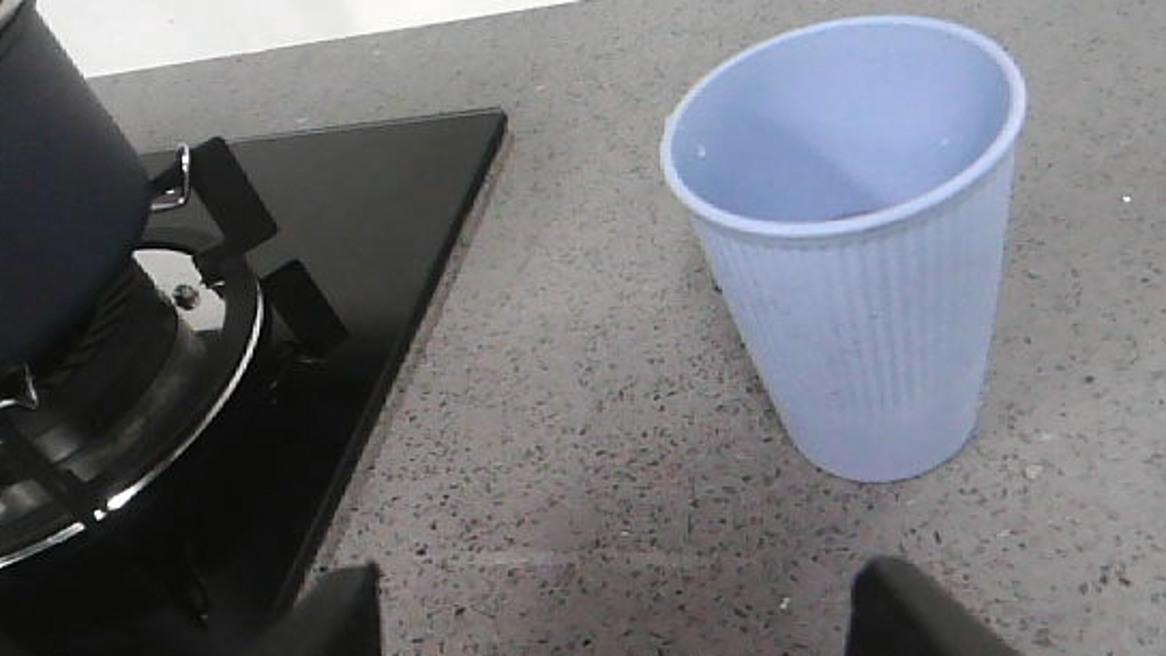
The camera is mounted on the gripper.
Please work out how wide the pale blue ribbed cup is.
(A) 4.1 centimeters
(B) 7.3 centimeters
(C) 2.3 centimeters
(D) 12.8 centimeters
B

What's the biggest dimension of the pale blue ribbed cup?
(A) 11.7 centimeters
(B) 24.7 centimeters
A

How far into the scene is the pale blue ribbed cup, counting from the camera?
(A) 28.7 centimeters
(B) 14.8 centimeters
A

